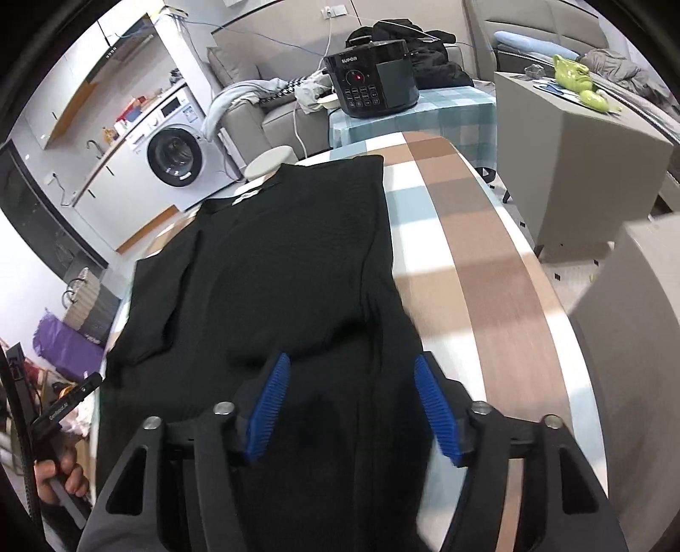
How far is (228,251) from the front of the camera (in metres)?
0.302

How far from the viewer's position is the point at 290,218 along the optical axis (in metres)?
0.298

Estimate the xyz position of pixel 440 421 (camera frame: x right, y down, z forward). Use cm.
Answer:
(3.1, 4.5, 7.9)

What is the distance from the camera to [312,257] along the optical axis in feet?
0.821

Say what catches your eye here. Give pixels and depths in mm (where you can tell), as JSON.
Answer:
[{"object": "black pressure cooker", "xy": [369, 80], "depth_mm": 579}, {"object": "grey cabinet", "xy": [573, 140]}]

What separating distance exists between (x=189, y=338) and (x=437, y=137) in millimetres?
459

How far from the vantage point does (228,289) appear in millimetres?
264

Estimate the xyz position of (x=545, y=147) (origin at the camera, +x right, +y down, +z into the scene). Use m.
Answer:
(0.401, -0.302, 0.361)

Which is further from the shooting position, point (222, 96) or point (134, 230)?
point (134, 230)

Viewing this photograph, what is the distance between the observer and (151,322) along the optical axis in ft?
0.937

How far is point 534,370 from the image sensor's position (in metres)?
0.150

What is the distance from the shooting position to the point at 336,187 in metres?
0.303

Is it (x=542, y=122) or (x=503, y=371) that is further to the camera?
(x=542, y=122)

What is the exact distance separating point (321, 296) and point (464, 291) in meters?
0.122

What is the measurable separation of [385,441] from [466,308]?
0.394 feet

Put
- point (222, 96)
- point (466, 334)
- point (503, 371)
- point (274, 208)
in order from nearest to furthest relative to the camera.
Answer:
point (503, 371), point (466, 334), point (274, 208), point (222, 96)

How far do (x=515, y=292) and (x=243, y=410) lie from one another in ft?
0.688

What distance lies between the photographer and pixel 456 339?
0.184m
